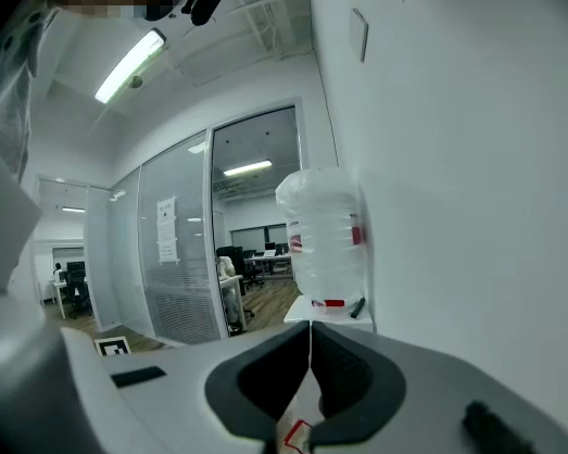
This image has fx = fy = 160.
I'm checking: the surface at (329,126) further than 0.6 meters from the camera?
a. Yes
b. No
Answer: a
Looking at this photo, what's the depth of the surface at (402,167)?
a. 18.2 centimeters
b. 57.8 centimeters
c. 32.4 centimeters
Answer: a
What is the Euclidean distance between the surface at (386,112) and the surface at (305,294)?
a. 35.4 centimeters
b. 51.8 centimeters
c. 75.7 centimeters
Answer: b
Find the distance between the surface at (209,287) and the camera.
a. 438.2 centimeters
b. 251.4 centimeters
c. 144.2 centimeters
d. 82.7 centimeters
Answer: c
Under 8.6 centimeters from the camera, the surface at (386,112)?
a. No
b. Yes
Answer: a
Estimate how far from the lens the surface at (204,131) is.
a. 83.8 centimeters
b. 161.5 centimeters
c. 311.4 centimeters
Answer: b
